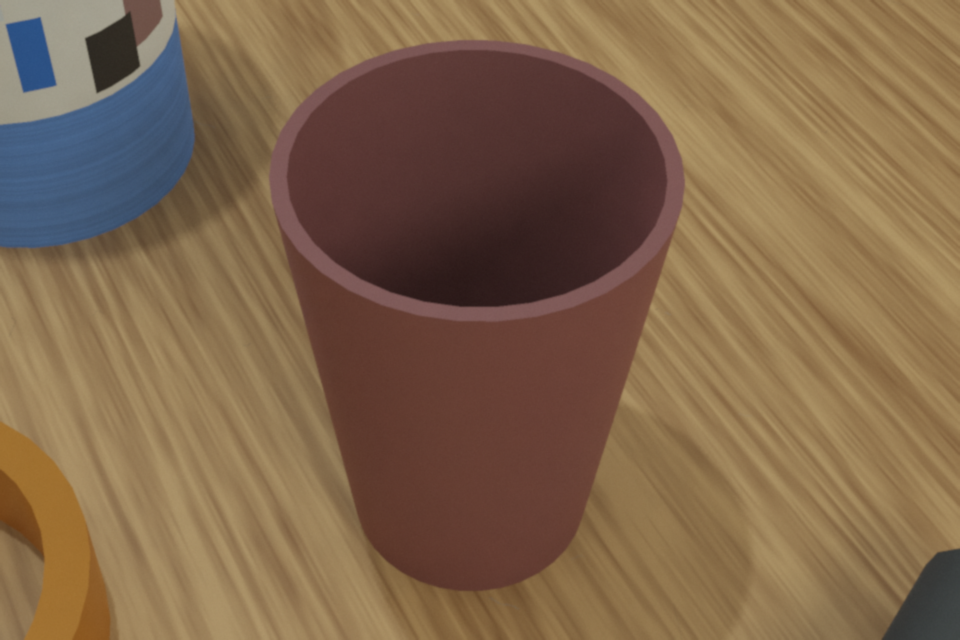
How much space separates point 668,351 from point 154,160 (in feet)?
0.446

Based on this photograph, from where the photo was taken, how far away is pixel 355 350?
25.6cm

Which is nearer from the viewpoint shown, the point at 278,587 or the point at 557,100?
the point at 557,100

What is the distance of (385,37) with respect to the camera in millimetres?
439

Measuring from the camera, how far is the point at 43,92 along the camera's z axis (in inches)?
13.63

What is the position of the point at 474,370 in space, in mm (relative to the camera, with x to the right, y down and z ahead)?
(-1, 8, 249)

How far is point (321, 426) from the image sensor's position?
0.343m

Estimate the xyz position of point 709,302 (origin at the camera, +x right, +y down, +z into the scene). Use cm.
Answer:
(5.6, -0.4, 37.1)

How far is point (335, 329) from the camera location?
256 mm

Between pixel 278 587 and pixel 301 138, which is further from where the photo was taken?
pixel 278 587

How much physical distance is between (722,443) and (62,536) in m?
0.143

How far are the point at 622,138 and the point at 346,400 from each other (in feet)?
0.227

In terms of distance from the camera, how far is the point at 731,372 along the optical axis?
1.169 feet

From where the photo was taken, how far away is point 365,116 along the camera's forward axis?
0.284 meters

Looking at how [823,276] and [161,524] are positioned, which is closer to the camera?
[161,524]

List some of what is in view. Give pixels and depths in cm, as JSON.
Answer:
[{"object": "cup", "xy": [474, 226], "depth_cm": 31.1}]

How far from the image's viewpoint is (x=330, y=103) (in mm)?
275

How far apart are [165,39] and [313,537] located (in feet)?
0.423
